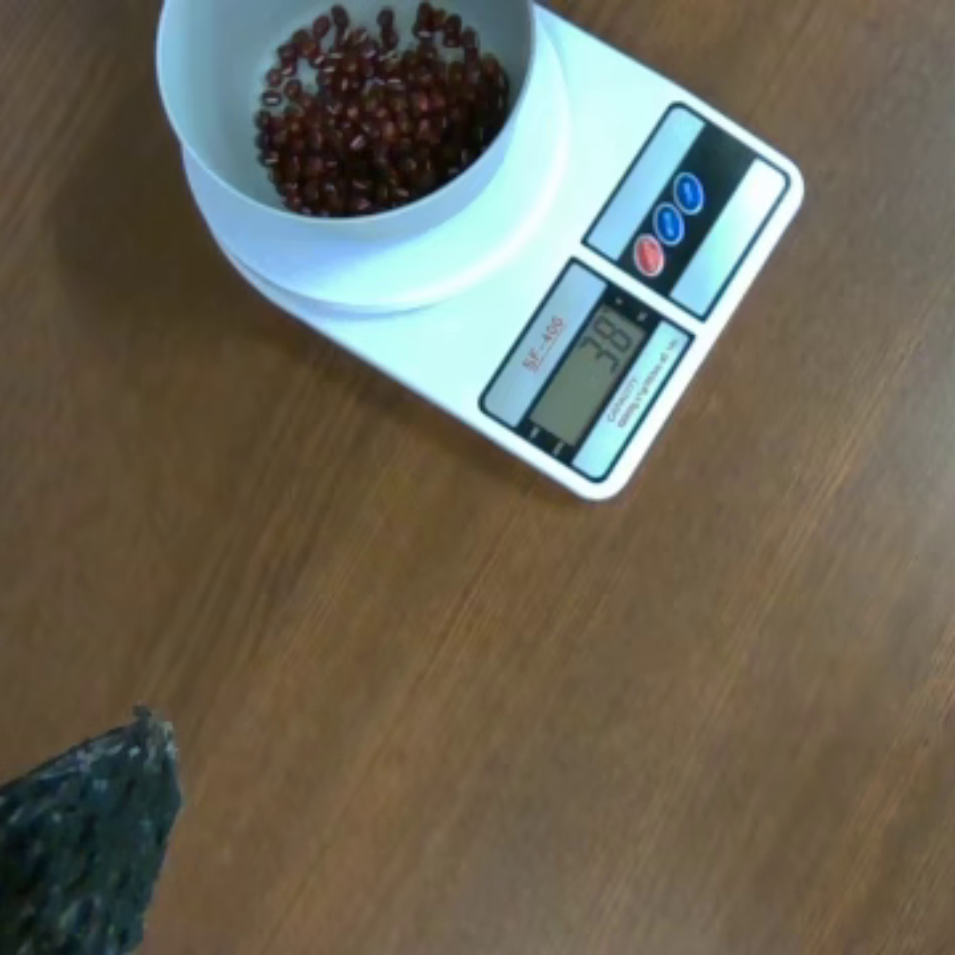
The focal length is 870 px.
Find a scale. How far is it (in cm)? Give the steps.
Location: (539, 314)
Edges: (409, 385), (618, 53)
Span in the image = √((618 - 409)² + (385 - 53)²) = 392 px
Actual span ≈ 15.2 cm
Distance from the camera = focal length × actual span / span in the image = 870 × 15.2 / 392 = 33.7 cm
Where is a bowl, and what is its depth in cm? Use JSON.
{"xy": [221, 38], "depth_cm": 29.2}
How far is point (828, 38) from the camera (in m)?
0.356
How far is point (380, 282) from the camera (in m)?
0.309
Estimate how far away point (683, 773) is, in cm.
32.4
